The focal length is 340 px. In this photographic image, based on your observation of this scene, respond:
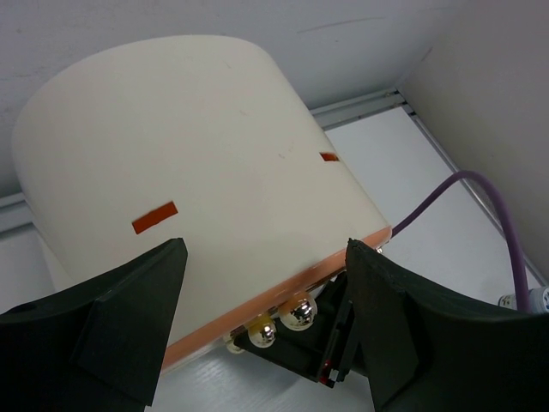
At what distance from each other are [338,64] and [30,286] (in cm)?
51.2

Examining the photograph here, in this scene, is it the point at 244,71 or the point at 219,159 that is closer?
the point at 219,159

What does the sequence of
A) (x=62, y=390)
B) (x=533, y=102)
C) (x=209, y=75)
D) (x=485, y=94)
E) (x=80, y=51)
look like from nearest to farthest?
(x=62, y=390)
(x=209, y=75)
(x=80, y=51)
(x=533, y=102)
(x=485, y=94)

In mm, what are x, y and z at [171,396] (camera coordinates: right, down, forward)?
(-105, 190, 332)

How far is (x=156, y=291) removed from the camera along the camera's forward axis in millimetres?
117

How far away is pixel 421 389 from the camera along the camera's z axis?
0.07 metres

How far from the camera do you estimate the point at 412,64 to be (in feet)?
2.28

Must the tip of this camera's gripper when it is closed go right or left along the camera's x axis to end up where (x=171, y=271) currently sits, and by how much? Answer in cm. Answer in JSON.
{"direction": "left", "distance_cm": 3.6}

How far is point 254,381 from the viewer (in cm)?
36.3

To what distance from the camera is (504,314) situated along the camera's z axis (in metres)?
0.07

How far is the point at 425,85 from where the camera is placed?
0.71 m

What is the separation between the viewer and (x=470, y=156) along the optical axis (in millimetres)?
695

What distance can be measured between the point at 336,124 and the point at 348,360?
16.65 inches

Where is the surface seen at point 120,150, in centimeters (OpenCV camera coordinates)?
(-8.2, -2.9, 17.5)

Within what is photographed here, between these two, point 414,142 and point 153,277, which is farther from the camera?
point 414,142

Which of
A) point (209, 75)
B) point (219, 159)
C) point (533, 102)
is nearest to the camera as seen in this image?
point (219, 159)

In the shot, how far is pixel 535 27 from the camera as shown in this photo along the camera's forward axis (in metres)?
0.54

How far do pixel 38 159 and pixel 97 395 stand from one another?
0.533ft

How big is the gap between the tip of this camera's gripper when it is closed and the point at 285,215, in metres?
0.03

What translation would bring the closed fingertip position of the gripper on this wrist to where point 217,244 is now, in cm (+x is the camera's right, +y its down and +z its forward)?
(-2.2, 0.0, 1.2)

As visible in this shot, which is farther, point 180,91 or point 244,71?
point 244,71

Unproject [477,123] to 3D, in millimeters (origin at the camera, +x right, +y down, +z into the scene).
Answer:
(396, -165, 660)

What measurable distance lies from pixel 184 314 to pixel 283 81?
0.17 m

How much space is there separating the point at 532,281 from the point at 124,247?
2.295ft

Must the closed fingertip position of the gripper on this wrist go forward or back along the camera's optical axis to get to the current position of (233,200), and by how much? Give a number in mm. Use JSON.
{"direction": "forward", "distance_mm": 20}

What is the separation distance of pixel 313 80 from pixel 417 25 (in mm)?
213

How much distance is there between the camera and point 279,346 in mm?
301
